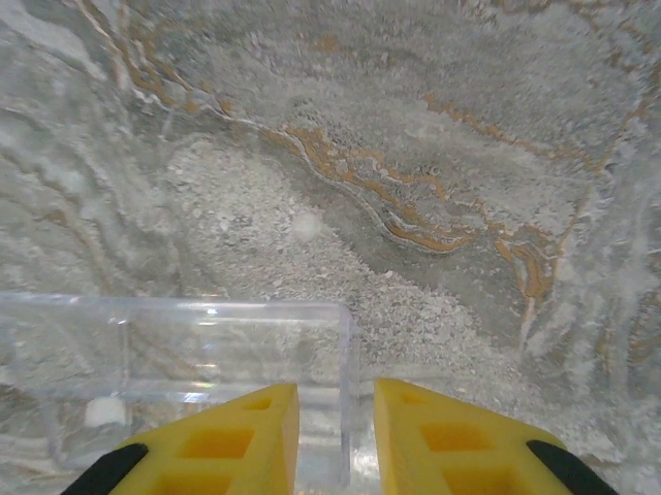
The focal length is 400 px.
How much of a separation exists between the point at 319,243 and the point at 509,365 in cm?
9.4

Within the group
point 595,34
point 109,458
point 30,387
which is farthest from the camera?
point 30,387

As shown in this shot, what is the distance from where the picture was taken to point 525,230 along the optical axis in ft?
0.530

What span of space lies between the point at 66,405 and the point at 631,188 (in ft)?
0.861

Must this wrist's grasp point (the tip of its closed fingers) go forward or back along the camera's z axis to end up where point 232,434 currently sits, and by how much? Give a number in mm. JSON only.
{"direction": "back", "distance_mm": 22}

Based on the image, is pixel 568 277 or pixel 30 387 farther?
pixel 30 387

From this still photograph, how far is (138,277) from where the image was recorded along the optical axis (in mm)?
178

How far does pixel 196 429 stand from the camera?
7.0 cm

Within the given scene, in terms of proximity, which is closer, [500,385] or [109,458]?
[109,458]

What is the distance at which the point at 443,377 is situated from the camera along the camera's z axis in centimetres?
17.0

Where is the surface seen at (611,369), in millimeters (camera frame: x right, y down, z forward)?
(115, 50, 163)

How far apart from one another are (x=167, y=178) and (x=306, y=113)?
0.066 meters

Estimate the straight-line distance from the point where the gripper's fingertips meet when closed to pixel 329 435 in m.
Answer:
0.096

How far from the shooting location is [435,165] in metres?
0.162

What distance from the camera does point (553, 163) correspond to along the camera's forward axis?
0.158m

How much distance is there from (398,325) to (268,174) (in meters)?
0.084

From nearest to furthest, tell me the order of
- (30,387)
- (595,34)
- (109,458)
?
(109,458), (595,34), (30,387)

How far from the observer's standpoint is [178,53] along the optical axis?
6.60 inches

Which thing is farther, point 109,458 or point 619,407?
point 619,407

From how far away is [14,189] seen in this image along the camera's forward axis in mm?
180

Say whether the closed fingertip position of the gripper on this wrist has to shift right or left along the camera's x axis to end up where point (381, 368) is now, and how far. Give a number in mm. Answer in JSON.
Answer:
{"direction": "right", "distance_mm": 20}

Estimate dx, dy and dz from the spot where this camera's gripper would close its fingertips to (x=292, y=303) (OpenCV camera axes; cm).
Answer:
(-1.8, -1.2, 8.0)

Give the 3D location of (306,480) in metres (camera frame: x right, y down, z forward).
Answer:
(-0.012, 0.104, 0.180)

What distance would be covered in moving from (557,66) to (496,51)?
24 millimetres

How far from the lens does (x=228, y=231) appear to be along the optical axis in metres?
0.172

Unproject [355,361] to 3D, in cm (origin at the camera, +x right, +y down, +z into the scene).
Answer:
(1.0, 4.9, 17.3)
